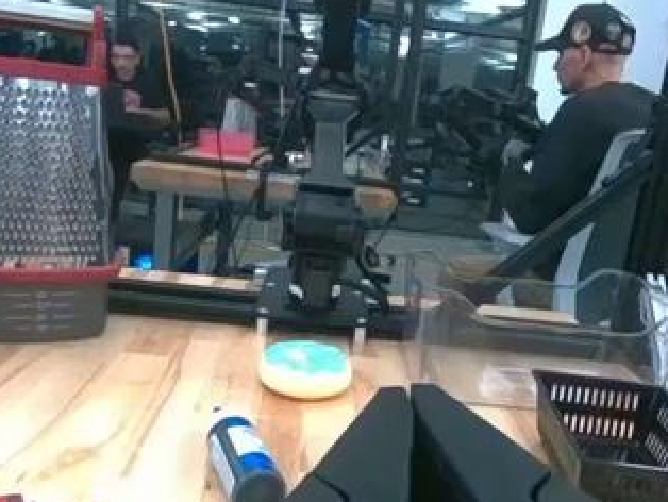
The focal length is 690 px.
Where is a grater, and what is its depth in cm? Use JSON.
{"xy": [35, 179], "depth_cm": 62.1}
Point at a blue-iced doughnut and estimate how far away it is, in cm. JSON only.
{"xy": [305, 364], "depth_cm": 61.0}
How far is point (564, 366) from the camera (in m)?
0.67
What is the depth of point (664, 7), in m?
4.18
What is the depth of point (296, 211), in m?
0.73
